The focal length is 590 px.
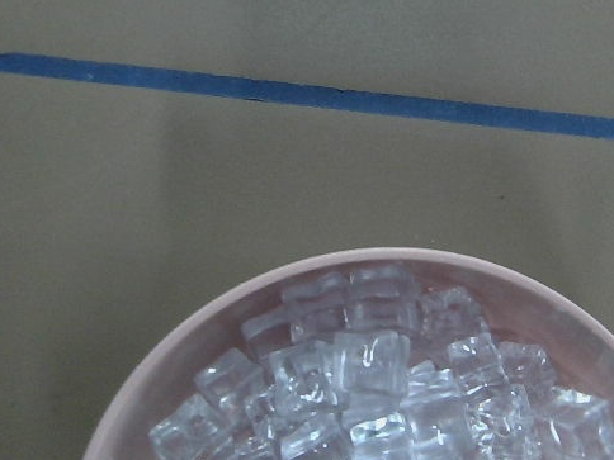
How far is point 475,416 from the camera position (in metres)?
0.227

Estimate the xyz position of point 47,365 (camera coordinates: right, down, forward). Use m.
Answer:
(-0.124, 0.065, 0.289)

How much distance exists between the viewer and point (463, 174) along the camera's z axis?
0.277 metres

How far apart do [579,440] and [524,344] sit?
40 millimetres

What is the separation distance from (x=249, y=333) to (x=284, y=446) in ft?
0.146

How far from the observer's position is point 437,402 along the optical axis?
22.0 cm

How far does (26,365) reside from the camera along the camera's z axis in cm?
29.0

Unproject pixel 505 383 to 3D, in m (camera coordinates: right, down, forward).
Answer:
(0.077, 0.059, 0.227)

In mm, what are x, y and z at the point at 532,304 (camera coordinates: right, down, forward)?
(76, 25, 196)

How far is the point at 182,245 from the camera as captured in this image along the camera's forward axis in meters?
0.283

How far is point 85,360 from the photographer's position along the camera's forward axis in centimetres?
28.8

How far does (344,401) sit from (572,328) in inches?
3.35

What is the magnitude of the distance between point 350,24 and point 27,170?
16.9 cm

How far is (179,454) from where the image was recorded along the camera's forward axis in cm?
23.5

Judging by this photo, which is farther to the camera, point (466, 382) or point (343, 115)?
point (343, 115)

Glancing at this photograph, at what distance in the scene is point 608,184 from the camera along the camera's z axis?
27.4cm

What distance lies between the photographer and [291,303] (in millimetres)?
220

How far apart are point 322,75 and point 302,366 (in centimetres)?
13.6

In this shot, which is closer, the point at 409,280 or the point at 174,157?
the point at 409,280

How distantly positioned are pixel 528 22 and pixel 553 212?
9.2 cm

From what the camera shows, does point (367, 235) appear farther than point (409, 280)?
Yes
